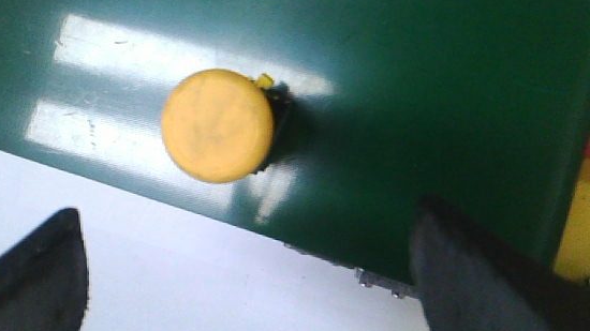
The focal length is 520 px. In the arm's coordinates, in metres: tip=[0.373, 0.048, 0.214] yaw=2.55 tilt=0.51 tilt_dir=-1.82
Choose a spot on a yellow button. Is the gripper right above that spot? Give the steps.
Yellow button: pixel (217, 119)
Where the gripper would land: (302, 200)
Offset right in the picture ≈ -0.016 m
Offset up in the picture ≈ 0.031 m
Picture right, in the arm's axes = (cos(yaw), sin(yaw)) = (cos(2.55), sin(2.55)) = (-0.830, 0.558)
Picture up, in the arm's axes = (-sin(yaw), cos(yaw)) = (-0.558, -0.830)
Move = offset right × picture right + offset up × picture up = -0.016 × (-0.830, 0.558) + 0.031 × (-0.558, -0.830) = (-0.004, -0.035) m
Target = tip + move = (0.373, 0.048) + (-0.004, -0.035) = (0.369, 0.013) m
Length of the move = √((-0.004)² + (-0.035)²) = 0.035 m
Lined up (within 0.02 m)? 0.035 ≥ 0.02, so no
